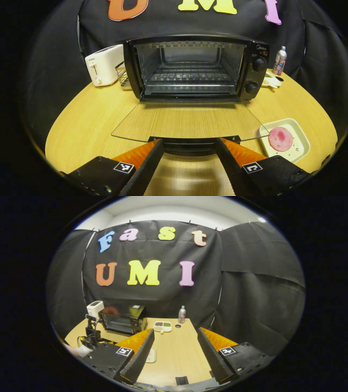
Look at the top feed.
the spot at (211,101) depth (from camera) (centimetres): 26.1
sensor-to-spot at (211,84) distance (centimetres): 26.9
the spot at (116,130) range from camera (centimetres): 23.4
